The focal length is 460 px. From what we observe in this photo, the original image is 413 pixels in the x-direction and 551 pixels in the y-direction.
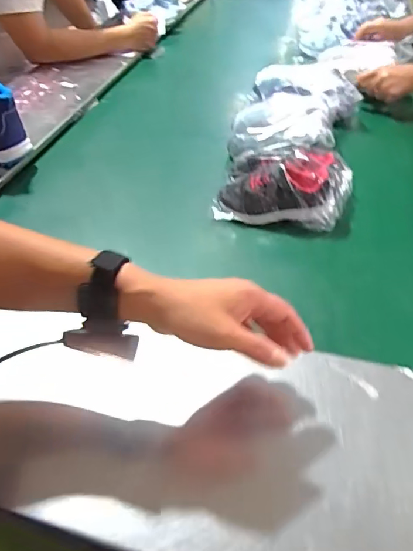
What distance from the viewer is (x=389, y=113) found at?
1075mm

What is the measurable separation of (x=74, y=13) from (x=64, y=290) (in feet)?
4.795

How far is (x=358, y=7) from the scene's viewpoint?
55.29 inches

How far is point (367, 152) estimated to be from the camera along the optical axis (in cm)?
104.7

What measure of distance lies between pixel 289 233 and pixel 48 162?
510mm

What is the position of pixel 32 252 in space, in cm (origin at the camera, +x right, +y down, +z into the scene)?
(-15.1, -2.0, 39.2)

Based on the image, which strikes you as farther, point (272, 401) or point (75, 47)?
point (75, 47)

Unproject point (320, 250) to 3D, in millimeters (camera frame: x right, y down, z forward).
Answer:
(171, -39, 705)

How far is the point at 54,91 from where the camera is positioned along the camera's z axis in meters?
1.086

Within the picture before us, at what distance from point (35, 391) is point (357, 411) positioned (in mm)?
339

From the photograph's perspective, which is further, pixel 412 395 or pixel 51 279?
pixel 412 395

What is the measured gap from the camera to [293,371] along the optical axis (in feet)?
1.703

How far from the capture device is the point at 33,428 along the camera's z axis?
523 millimetres

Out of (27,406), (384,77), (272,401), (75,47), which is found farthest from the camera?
(75,47)

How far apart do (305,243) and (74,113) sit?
62.7 cm

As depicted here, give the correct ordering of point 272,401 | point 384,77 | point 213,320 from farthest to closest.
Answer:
point 384,77 → point 272,401 → point 213,320

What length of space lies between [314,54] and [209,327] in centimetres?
119.6

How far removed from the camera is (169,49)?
147.5 cm

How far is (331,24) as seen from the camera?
52.02 inches

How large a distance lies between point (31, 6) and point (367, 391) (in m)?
1.212

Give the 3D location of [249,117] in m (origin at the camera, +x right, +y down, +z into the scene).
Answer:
(0.084, -0.311, 0.895)

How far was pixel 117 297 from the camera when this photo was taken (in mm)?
398

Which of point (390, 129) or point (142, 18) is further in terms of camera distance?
point (142, 18)
